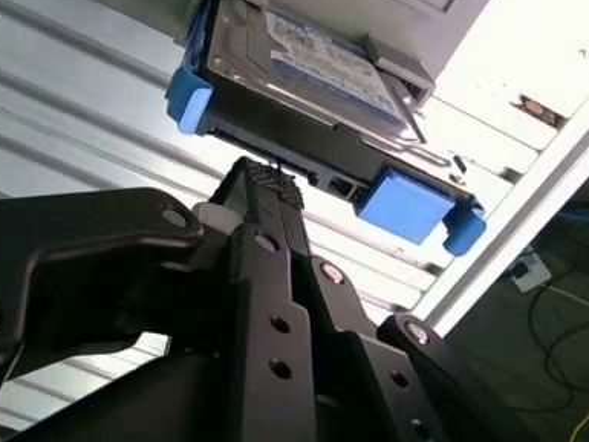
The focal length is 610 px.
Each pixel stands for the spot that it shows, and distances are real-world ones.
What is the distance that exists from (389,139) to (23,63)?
23.1 centimetres

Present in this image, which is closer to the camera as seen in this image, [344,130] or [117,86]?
[344,130]

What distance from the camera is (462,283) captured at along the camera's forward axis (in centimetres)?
43.3

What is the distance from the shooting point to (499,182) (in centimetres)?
39.5

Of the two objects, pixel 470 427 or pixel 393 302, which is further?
pixel 393 302

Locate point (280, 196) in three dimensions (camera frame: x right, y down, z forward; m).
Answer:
(-0.004, -0.006, 0.156)

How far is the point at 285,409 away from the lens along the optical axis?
0.076 m

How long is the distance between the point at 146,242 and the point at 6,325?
34mm

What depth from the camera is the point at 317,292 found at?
11.9 cm

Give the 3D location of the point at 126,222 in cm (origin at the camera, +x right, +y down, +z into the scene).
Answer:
(-2.8, 0.0, 10.0)

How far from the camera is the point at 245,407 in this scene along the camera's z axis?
72 millimetres

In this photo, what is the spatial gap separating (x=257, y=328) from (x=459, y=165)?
0.533 ft

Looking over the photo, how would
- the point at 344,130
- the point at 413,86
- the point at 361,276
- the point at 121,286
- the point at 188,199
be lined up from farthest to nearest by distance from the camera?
the point at 361,276 → the point at 188,199 → the point at 413,86 → the point at 344,130 → the point at 121,286

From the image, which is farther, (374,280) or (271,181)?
(374,280)

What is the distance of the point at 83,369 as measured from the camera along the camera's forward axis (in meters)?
0.458

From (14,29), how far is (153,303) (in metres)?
0.282

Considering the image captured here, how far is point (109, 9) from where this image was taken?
1.057ft

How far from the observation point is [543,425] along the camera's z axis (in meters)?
1.733

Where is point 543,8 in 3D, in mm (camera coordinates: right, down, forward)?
(132, -113, 342)

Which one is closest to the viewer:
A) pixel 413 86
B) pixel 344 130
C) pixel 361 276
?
pixel 344 130

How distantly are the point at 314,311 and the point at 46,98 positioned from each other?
0.946 feet

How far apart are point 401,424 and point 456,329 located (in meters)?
1.532

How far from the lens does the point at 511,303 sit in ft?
4.964
